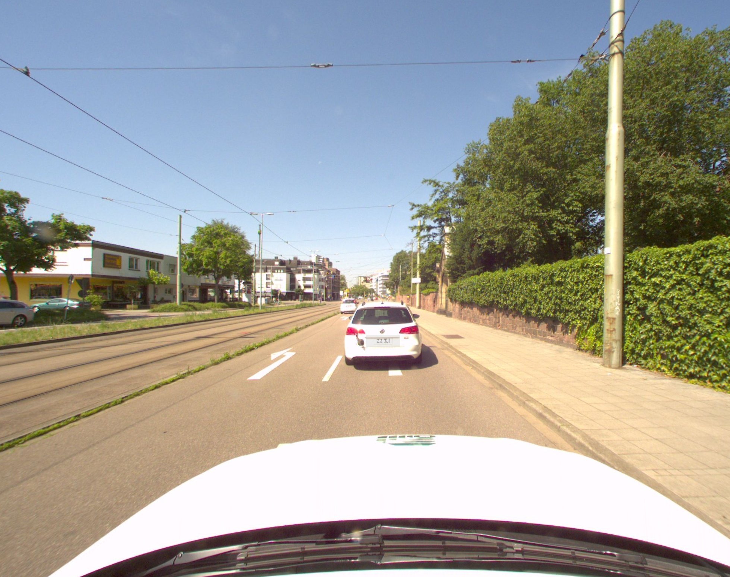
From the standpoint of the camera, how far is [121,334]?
1572 cm

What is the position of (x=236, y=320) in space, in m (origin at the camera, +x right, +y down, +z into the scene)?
(-8.14, 2.07, 24.52)

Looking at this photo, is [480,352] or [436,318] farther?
[436,318]

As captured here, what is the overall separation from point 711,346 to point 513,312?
8.02m

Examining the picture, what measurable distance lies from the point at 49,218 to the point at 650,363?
3498 centimetres

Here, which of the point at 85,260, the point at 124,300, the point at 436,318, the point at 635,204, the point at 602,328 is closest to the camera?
the point at 602,328

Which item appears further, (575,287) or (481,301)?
(481,301)

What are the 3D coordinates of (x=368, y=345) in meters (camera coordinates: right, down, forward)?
(0.12, 1.10, 7.08)

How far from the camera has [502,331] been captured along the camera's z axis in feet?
44.9

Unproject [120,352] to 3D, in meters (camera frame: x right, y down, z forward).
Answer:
(-6.65, 1.76, 10.74)

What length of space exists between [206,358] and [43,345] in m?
6.37

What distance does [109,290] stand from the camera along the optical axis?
44.5 meters

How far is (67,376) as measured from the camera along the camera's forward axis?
25.0 feet

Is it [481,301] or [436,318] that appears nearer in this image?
[481,301]

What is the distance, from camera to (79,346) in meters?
12.1

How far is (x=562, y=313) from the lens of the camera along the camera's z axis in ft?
30.6

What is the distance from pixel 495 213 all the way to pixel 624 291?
12144 mm

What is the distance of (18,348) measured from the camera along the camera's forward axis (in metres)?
11.6

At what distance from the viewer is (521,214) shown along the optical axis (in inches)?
694

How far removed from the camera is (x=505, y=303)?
13.7 meters

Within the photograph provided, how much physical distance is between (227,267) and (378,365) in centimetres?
4856

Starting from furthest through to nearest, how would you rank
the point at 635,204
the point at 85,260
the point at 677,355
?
the point at 85,260 → the point at 635,204 → the point at 677,355

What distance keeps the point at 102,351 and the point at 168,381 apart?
5267mm
